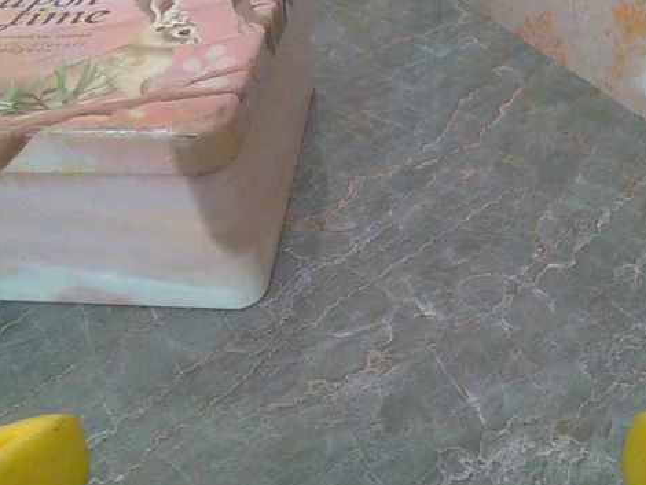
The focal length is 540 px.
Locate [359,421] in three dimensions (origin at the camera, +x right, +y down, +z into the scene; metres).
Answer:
(0.012, 0.058, 0.176)

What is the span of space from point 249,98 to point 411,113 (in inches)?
5.74

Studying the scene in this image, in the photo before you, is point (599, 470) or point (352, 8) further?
point (352, 8)

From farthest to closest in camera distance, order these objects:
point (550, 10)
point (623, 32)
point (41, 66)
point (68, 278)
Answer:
point (550, 10) → point (623, 32) → point (68, 278) → point (41, 66)

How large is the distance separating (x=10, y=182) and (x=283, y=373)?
4.20 inches

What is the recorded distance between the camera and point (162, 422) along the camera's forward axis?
0.181m

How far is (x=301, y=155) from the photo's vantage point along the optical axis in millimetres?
274

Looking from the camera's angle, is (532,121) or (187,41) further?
(532,121)

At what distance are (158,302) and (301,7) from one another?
5.84 inches

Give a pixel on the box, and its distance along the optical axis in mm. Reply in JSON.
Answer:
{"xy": [102, 118], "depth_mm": 155}

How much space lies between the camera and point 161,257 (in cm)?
19.0

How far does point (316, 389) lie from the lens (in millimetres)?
185

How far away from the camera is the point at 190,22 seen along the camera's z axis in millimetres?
194

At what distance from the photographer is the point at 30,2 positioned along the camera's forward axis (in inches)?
8.61

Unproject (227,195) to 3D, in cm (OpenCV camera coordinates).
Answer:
(-3.0, -1.5, 17.0)

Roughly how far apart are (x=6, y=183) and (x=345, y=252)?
0.405 feet

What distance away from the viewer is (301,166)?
26.7 cm

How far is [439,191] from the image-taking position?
0.814 feet
